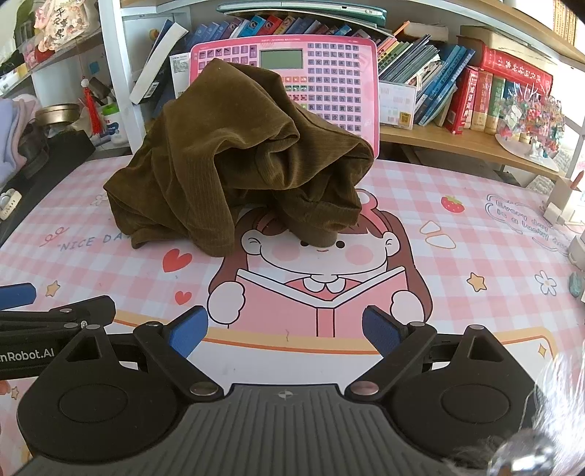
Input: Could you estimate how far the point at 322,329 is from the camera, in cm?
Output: 21.1cm
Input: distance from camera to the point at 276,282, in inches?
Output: 9.8in
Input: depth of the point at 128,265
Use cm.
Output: 27.0cm
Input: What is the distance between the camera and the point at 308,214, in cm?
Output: 25.3cm
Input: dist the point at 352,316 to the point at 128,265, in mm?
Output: 239mm
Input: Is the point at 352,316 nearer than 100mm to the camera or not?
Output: Nope
